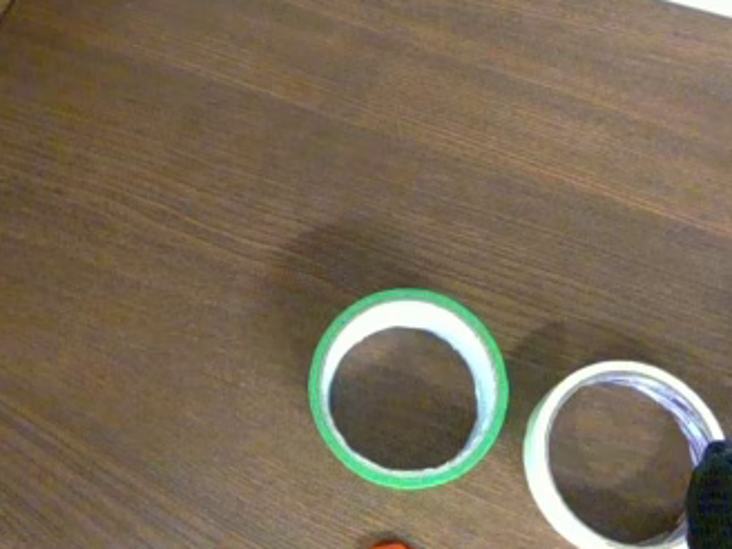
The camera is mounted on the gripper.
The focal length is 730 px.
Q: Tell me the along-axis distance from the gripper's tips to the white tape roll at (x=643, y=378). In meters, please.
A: Roughly 0.215 meters ahead of the tips.
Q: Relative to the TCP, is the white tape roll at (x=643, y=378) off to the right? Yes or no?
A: Yes
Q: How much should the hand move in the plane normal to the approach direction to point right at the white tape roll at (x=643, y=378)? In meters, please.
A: The gripper should go 0.147 meters to the right and 0.153 meters down.
